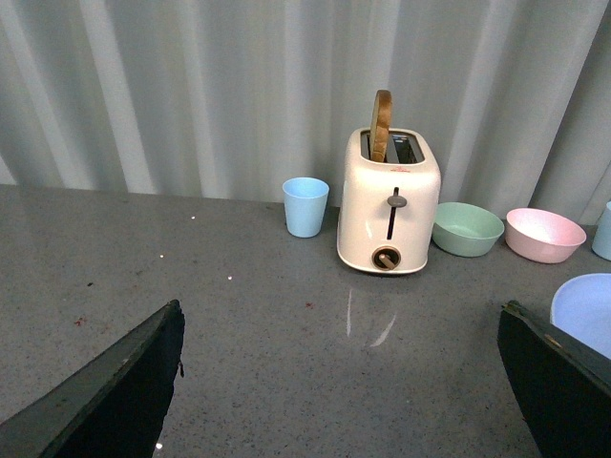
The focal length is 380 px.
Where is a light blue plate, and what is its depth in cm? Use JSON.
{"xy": [579, 312], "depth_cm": 44.8}
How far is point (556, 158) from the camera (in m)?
0.671
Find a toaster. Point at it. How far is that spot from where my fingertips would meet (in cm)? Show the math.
Where the fingertips would meet: at (338, 314), depth ≈ 10.2 cm
Toaster: at (391, 196), depth ≈ 47.9 cm
Forward = object depth - fingertip depth = 47.9 - 10.2 = 37.7 cm
Right of the fingertips ≈ 10.0 cm
Down from the fingertips ≈ -7.0 cm
Total distance = √(forward² + right² + down²) = √(37.7² + 10.0² + (-7.0)²) = 39.6 cm
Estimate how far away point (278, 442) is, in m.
0.350
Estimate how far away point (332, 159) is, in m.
0.727
